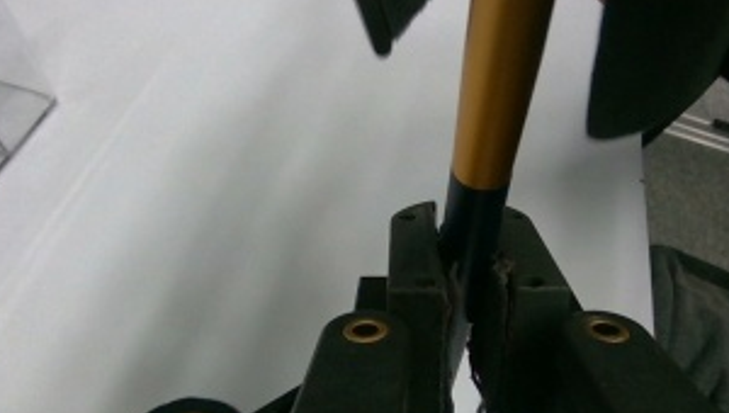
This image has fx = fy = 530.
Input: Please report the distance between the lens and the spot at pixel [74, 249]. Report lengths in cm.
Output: around 24.3 centimetres
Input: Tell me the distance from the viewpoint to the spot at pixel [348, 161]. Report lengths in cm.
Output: around 28.3 centimetres
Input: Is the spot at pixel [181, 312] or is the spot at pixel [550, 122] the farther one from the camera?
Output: the spot at pixel [550, 122]
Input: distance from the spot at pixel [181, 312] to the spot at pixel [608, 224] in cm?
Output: around 21.8 centimetres
